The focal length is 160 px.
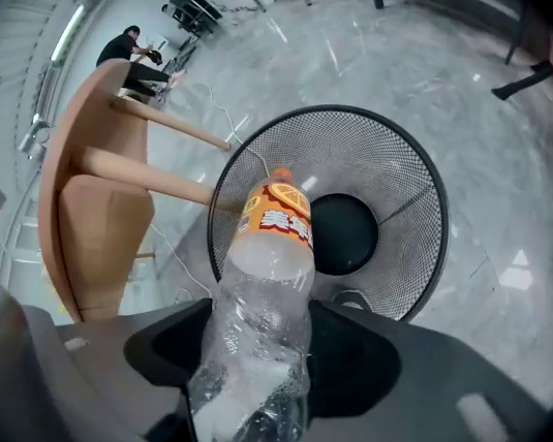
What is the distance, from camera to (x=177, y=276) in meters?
0.663

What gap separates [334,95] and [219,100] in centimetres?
64.1

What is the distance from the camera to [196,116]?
0.810 meters

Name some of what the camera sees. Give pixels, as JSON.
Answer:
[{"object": "black mesh trash bin", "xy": [404, 187]}, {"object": "clear plastic bottle", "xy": [263, 308]}]

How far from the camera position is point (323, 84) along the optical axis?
434 millimetres

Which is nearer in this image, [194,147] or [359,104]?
[359,104]

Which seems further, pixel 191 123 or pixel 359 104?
pixel 191 123

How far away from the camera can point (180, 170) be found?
0.776m

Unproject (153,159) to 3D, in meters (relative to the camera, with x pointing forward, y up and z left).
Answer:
(1.089, 0.555, 1.071)

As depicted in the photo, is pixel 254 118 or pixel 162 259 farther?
pixel 162 259

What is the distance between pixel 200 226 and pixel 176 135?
31.57 inches

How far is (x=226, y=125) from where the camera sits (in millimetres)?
632

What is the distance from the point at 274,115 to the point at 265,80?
262 millimetres

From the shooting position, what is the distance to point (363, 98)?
1.207 feet

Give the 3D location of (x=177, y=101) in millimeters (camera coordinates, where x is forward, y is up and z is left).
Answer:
(1099, 1150, 913)

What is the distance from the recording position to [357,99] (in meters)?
0.377

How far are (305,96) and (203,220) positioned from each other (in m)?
0.619

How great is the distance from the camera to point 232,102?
65.1 centimetres
